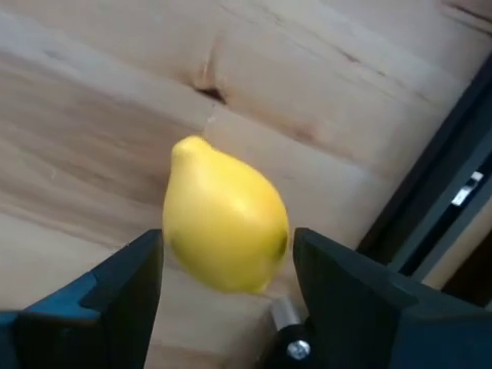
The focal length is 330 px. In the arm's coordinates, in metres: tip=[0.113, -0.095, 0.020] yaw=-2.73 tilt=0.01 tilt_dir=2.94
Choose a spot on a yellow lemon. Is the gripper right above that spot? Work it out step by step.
Yellow lemon: pixel (226, 216)
Where the gripper would land: (229, 242)
Offset right in the picture ≈ -0.001 m
Offset up in the picture ≈ 0.009 m
Picture right, in the arm's axes = (cos(yaw), sin(yaw)) = (cos(-2.73), sin(-2.73)) = (-0.916, -0.400)
Picture up, in the arm's axes = (-sin(yaw), cos(yaw)) = (0.400, -0.916)
Move = offset right × picture right + offset up × picture up = -0.001 × (-0.916, -0.400) + 0.009 × (0.400, -0.916) = (0.005, -0.008) m
Goal = tip + move = (0.113, -0.095) + (0.005, -0.008) = (0.118, -0.103) m
Distance to move = √(0.005² + (-0.008)²) = 0.009 m
Lined up (within 0.02 m)? 0.009 < 0.02, so yes
